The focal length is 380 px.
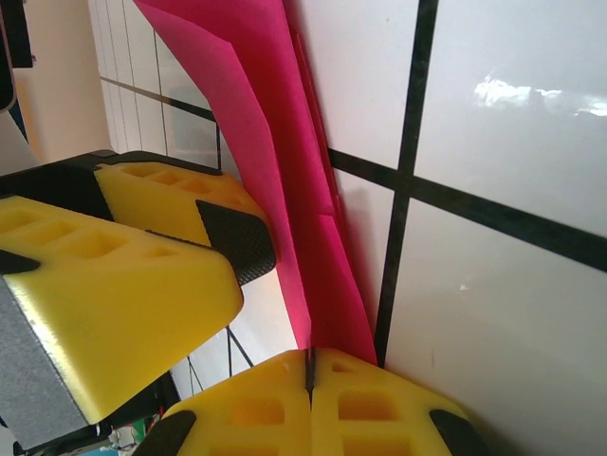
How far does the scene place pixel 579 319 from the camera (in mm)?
46

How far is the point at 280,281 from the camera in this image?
0.11m

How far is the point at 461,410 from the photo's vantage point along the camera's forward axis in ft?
0.21

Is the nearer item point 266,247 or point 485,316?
point 485,316

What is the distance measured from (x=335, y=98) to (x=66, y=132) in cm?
62.9

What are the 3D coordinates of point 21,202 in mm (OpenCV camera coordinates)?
(-71, -7, 93)

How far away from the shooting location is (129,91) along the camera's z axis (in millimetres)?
323

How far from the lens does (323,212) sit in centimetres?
8.6

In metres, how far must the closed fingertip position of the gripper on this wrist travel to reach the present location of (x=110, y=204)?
0.08

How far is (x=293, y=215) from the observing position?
9.5 centimetres

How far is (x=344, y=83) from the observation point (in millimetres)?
76

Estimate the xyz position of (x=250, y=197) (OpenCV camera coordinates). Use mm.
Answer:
(-15, -10, 111)

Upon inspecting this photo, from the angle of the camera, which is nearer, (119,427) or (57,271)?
(57,271)

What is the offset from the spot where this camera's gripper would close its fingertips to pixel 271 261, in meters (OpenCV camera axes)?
(-0.011, -0.026, 0.009)

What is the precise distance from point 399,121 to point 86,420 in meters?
0.09

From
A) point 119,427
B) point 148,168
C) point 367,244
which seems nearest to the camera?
point 367,244

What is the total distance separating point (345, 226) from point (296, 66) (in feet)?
0.12

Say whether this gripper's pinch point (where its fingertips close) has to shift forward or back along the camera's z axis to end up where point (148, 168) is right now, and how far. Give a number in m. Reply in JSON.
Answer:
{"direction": "forward", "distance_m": 0.031}

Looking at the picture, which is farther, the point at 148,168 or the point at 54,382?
the point at 148,168

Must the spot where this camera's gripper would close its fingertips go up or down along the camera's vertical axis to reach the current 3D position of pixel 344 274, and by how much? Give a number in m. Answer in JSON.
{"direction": "up", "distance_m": 0.025}

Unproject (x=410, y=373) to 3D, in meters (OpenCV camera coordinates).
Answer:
(0.022, 0.028, 0.075)

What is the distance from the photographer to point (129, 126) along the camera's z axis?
14.25 inches

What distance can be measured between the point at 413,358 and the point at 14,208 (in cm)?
9.7

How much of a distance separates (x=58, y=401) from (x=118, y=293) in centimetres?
2.8

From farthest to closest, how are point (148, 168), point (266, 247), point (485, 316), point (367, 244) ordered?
point (148, 168)
point (266, 247)
point (367, 244)
point (485, 316)

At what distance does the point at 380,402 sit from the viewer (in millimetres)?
71

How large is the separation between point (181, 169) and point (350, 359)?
83 millimetres
